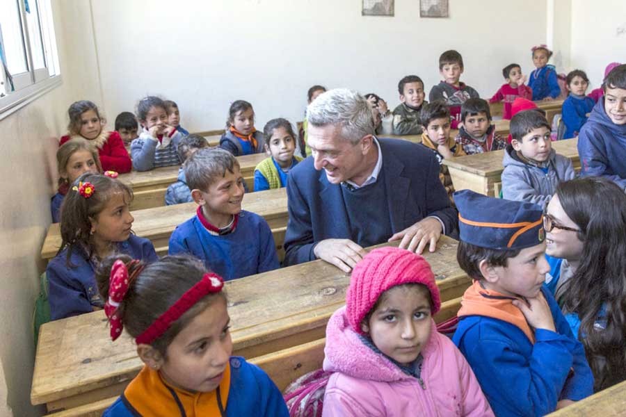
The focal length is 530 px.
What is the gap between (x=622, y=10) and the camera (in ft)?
24.8

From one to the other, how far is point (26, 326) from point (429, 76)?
22.4ft

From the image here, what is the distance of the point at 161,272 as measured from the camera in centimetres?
114

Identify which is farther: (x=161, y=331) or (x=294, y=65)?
(x=294, y=65)

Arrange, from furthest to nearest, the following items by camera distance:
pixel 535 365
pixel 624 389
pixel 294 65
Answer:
1. pixel 294 65
2. pixel 535 365
3. pixel 624 389

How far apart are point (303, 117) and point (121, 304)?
5.98 meters

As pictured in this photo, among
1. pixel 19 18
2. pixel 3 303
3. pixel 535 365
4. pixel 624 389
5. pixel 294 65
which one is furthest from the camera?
pixel 294 65

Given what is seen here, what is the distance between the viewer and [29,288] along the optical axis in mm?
1999

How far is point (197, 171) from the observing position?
228cm

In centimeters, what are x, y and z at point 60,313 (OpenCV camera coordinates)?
(-88, 36, 185)

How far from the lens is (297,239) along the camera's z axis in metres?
2.22

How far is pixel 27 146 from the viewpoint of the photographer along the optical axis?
2.45m

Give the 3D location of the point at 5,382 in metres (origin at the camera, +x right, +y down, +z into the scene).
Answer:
(-0.76, 0.43, 1.30)

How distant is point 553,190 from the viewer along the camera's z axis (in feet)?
10.1

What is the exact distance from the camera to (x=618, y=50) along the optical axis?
25.4ft

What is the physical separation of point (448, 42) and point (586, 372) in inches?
274

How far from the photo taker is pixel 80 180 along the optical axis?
2.08 metres

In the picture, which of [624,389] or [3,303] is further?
[3,303]

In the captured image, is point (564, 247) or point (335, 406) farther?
point (564, 247)

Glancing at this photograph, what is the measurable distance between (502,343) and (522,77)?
7377mm

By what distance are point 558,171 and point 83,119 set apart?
331 centimetres

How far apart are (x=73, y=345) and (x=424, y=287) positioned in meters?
0.90

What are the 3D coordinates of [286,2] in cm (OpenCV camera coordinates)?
(-32, -256, 659)
